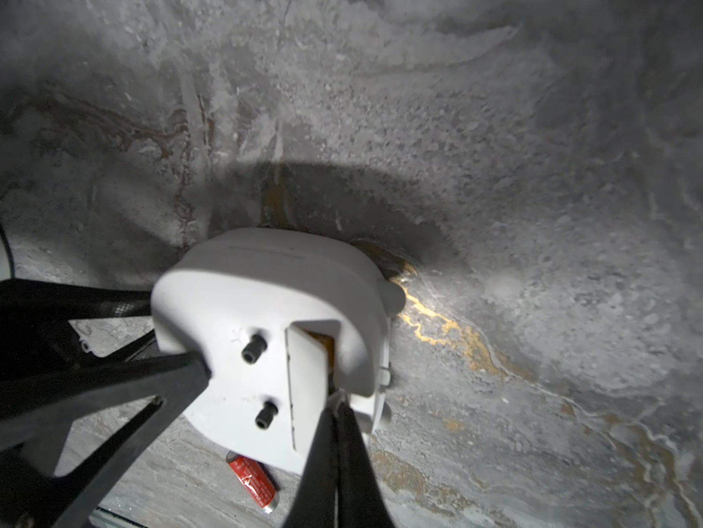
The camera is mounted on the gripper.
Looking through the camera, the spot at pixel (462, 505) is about 16.7 centimetres away.
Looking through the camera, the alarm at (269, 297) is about 9.2 centimetres away.
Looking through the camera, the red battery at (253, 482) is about 19.3 centimetres away.
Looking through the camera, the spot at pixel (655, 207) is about 9.2 centimetres away.
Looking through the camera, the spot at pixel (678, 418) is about 11.7 centimetres away.
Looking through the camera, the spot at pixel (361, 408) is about 10.6 centimetres away.
